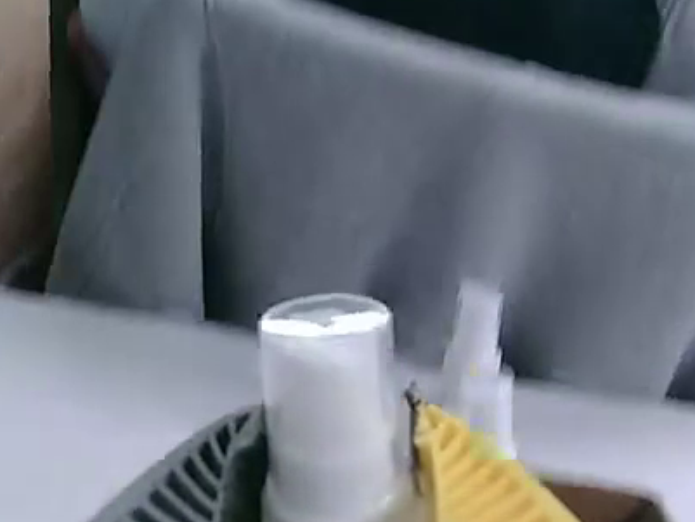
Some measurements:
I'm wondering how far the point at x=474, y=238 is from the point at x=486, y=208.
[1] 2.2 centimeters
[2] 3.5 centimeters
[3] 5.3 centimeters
1
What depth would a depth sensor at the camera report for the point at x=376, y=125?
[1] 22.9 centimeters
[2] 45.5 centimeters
2
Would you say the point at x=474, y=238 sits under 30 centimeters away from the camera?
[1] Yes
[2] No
2
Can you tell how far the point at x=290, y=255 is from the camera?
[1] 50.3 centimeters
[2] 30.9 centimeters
1
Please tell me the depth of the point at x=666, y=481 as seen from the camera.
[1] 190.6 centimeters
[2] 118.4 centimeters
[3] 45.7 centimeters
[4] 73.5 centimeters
3
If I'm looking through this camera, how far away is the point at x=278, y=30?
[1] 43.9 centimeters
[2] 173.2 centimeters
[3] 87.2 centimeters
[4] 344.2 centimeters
1
